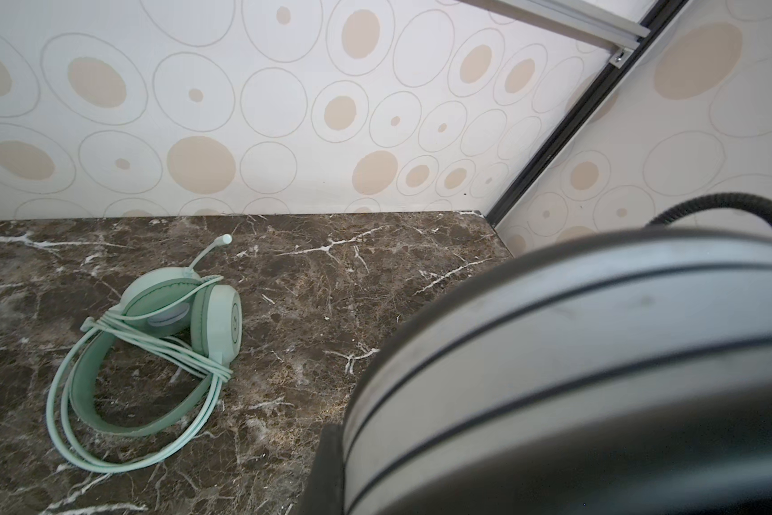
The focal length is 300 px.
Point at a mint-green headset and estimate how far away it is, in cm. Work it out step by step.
Location: (173, 300)
Edge pixels: (97, 320), (221, 387)
Size in pixels = √((221 - 97)² + (387 - 320)²) = 141 px
Actual size ≈ 16.6 cm
Distance from the camera = focal length × actual size / size in pixels = 300 × 16.6 / 141 = 35.3 cm
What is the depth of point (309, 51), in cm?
43.1
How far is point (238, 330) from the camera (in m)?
0.432
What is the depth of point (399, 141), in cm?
60.1
